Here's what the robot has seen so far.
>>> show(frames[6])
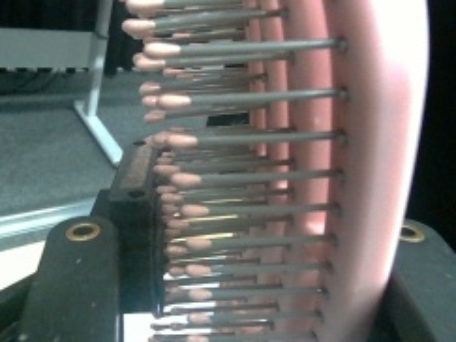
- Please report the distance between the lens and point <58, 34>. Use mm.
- 1474 mm
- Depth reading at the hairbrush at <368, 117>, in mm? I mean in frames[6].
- 59 mm
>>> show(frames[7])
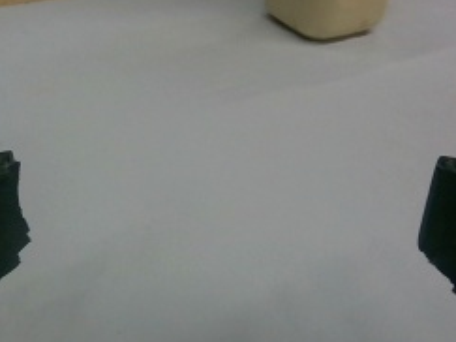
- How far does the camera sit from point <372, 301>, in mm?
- 168 mm
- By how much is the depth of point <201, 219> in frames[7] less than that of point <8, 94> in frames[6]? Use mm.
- 1528 mm
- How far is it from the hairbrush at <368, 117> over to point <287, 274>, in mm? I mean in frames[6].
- 31 mm
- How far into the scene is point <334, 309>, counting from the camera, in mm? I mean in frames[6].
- 71 mm
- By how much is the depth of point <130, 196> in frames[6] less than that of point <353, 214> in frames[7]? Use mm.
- 121 mm
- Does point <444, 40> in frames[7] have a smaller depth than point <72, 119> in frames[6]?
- yes
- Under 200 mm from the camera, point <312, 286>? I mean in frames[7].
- yes
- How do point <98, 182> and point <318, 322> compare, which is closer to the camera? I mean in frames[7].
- point <318, 322>
